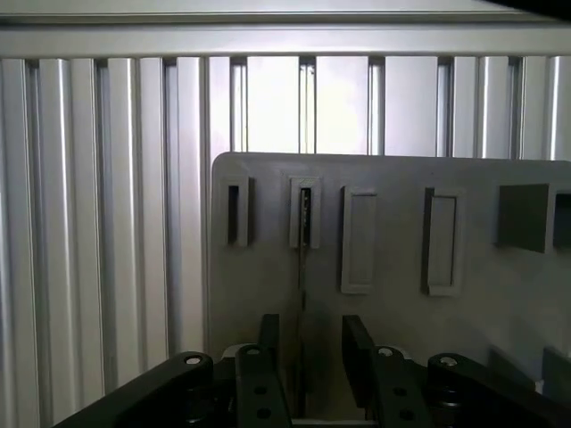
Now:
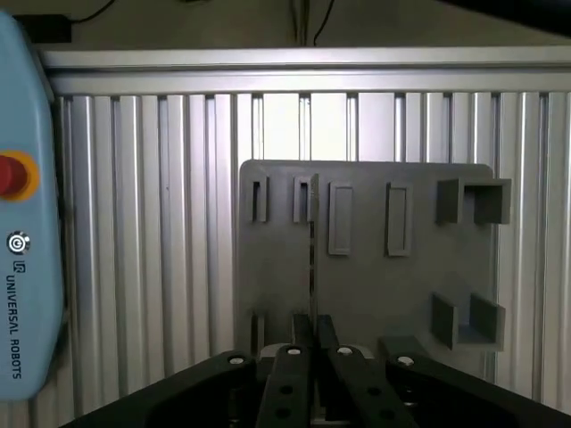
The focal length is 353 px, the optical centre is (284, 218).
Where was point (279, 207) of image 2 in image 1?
[269, 221]
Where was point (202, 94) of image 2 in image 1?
[159, 58]
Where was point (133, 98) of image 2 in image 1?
[58, 62]
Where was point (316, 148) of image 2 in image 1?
[323, 135]
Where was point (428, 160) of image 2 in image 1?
[485, 155]
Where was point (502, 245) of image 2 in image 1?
out of view
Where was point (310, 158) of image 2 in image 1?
[315, 150]
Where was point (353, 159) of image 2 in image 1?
[376, 152]
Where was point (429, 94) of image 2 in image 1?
[488, 59]
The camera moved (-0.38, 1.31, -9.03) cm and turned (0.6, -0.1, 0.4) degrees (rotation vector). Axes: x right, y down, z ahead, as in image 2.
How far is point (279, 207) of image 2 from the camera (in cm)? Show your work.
Same point in image 1: (269, 221)
Lens distortion: small
Without the rotation = (269, 221) rotated by (-0.6, 0.1, -0.4) degrees = (270, 225)
Parallax in y = 225 - 207 = 18 px
Pixels from centre = 225 - 218 = 7 px
Depth = (focal length * move down - pixels from centre * move ahead) / parallax = (353 * 1.31 - 7 * (-9.03)) / 18 = (462.43 - (-63.21)) / 18 = 525.64 / 18 = 29.2 cm
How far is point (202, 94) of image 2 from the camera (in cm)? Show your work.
Same point in image 1: (159, 58)
Lens distortion: small
Without the rotation = (159, 58) rotated by (-0.6, 0.1, -0.4) degrees = (159, 63)
Parallax in x = 159 - 202 = -43 px
Pixels from centre = 159 - 284 = -125 px
Depth = (focal length * move right - pixels from centre * move ahead) / parallax = (353 * (-0.38) - (-125) * (-9.03)) / (-43) = (-134.14 - 1128.75) / (-43) = -1262.89 / (-43) = 29.4 cm
